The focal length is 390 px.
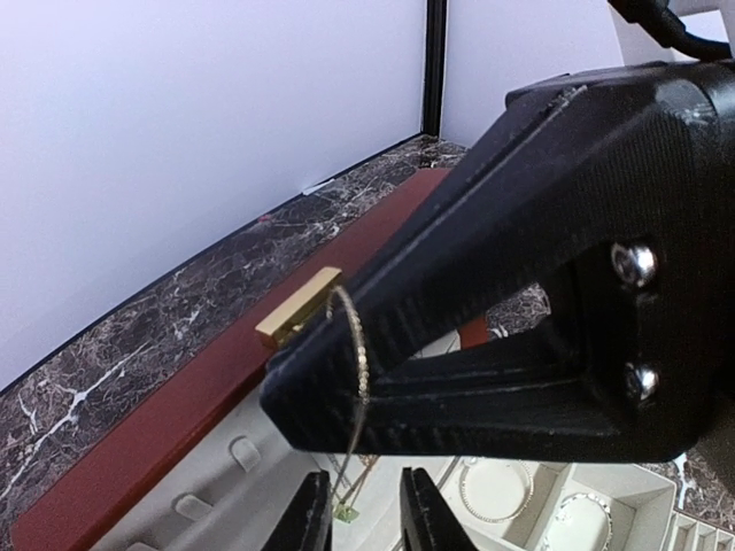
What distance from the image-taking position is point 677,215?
0.04 meters

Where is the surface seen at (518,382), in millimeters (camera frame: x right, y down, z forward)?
(29, 19, 66)

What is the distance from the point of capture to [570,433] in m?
0.06

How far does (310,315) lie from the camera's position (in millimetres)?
114

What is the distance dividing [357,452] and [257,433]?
73 millimetres

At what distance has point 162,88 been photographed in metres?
0.38

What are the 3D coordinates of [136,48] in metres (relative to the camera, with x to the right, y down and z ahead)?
(-0.243, -0.250, 0.335)

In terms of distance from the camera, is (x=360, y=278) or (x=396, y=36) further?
(x=396, y=36)

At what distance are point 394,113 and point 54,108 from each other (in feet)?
1.97

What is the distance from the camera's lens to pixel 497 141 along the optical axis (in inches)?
2.45

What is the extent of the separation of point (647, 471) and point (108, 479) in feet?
1.05

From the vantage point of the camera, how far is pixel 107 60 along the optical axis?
316mm

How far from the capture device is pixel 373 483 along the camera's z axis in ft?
0.73

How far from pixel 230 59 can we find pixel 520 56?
0.52 m

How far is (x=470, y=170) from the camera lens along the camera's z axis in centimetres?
6.2

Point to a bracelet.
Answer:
[496,488]

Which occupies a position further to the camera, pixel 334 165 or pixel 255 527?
pixel 334 165

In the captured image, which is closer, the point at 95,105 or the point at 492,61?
the point at 95,105
